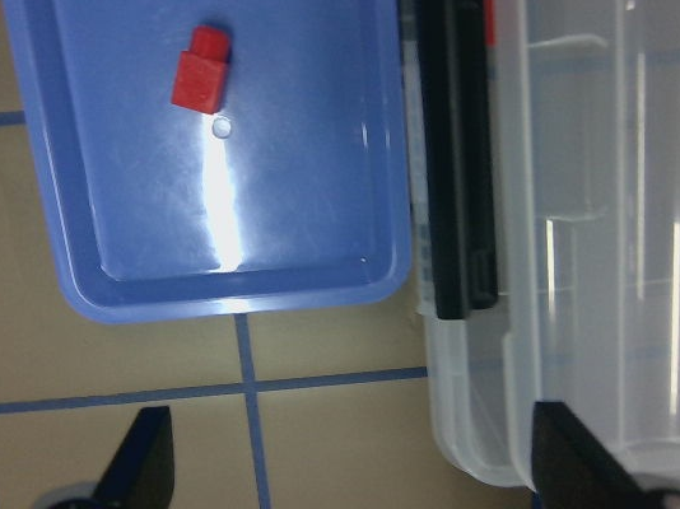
If the picture loses rows of pixels from its top, does the red block located at (201, 69) outlast the lid located at (269, 202)?
=> no
If the gripper swept sideways toward the lid located at (269, 202), which of its sides, left or right, would the gripper reach first, as seen from the camera?
=> right
